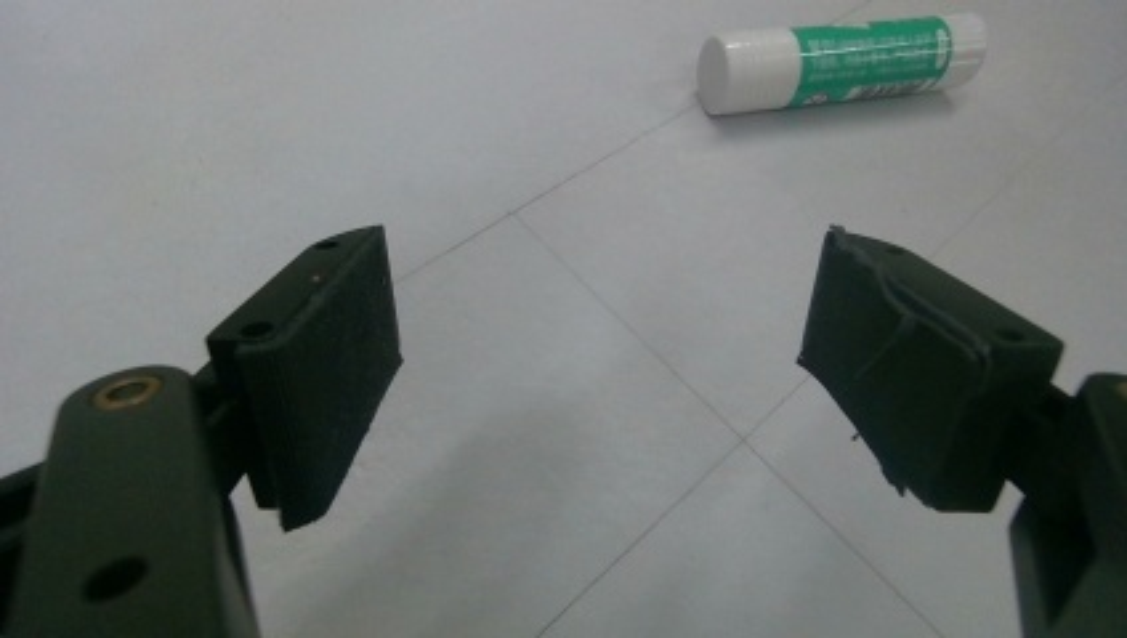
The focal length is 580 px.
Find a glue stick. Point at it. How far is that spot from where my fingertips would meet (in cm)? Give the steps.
Where the fingertips would meet: pixel (589, 294), depth ≈ 10.8 cm
Glue stick: pixel (809, 65), depth ≈ 18.5 cm
Ahead = object depth - fingertip depth = 18.5 - 10.8 = 7.7 cm
Right of the fingertips ≈ 7.5 cm
Down from the fingertips ≈ -7.8 cm
Straight-line distance = √(ahead² + right² + down²) = √(7.7² + 7.5² + (-7.8)²) = 13.3 cm
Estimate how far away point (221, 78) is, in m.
0.197
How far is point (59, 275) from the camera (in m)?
0.155
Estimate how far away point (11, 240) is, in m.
0.159
